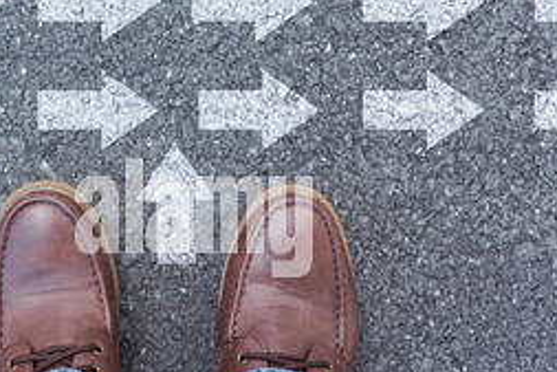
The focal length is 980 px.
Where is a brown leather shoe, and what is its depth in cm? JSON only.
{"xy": [49, 291], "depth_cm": 77.5}
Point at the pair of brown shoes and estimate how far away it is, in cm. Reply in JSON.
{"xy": [82, 291], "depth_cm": 76.9}
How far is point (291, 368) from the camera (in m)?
0.767
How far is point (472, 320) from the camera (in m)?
0.772
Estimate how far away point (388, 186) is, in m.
0.772
